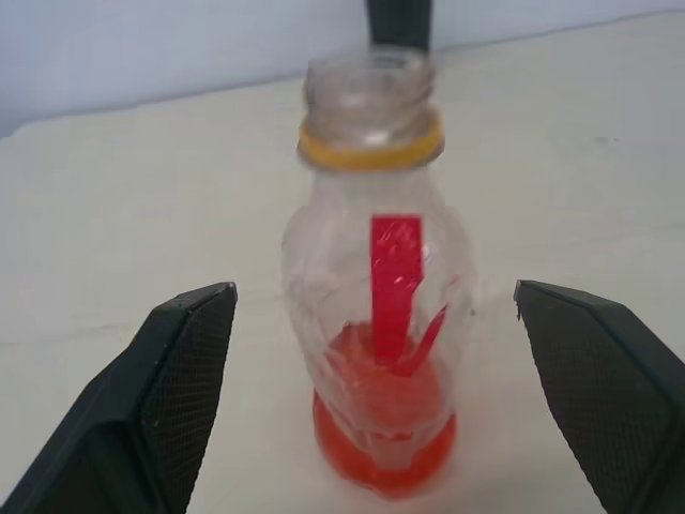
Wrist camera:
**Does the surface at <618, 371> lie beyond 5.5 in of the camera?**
No

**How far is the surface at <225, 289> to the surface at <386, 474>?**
4.5 in

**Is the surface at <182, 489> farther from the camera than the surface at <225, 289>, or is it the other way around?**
The surface at <225, 289>

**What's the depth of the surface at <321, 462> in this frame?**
7.1 in

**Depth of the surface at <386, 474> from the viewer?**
6.5 in

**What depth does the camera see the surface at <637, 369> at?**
2.5 in

